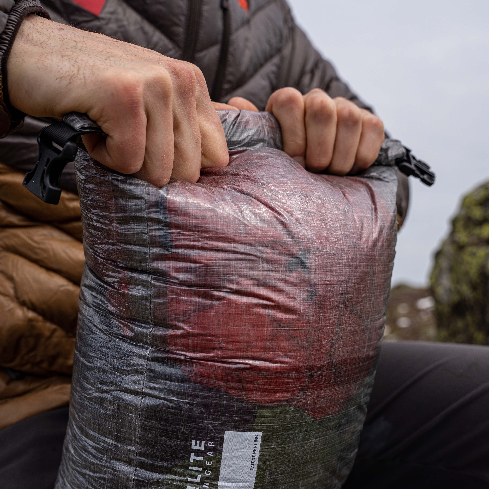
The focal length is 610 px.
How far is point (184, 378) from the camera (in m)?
0.425
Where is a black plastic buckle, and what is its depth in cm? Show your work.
Location: (49, 168)
Opposite edges: (40, 198), (49, 126)
Size in pixels = sqrt((49 - 40)^2 + (198 - 126)^2) = 73 px
True size ≈ 4.8 cm
Distance = focal length * true size / size in pixels = 610 * 4.8 / 73 = 40.1 cm
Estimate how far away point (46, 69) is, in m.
0.408
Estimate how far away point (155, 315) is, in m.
0.429
